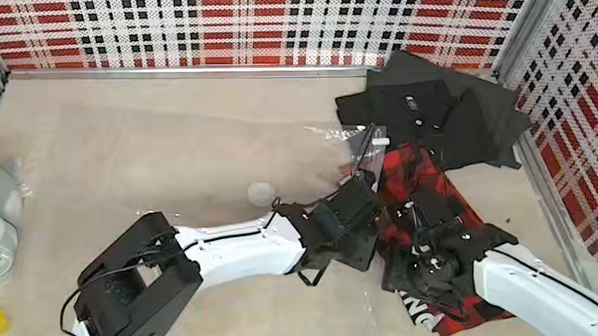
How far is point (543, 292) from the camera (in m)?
0.532
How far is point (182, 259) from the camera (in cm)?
52.8
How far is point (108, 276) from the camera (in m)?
0.540
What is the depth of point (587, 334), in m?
0.477
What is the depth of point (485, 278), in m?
0.589
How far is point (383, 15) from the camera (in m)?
1.196
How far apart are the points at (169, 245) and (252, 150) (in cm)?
57.8
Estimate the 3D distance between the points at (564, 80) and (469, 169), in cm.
26.5
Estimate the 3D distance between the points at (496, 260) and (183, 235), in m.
0.346
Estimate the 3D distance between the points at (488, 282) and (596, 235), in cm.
55.5
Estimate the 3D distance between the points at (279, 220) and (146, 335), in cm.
21.7
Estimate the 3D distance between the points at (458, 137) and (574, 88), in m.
0.232
